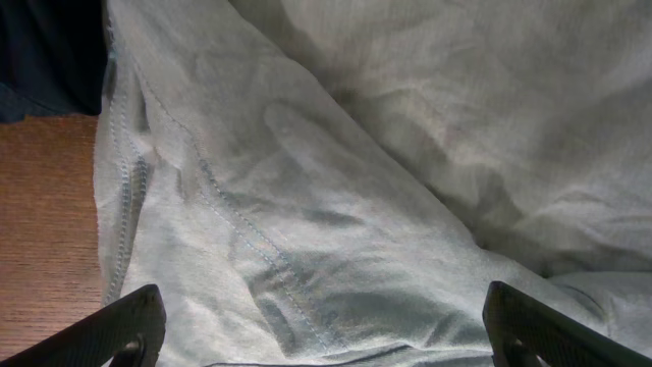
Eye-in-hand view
[request] Along the direction of approach, how far does the dark garment @ <53, 50> lie ahead of the tips? Don't use digits.
[reply] Four centimetres.
[request] The dark garment @ <53, 50>, left of the hand or right of it?
[reply] Left.
[request] Self-check: in my camera frame, up or down to aim at the dark garment @ <53, 50>?
[reply] Up.
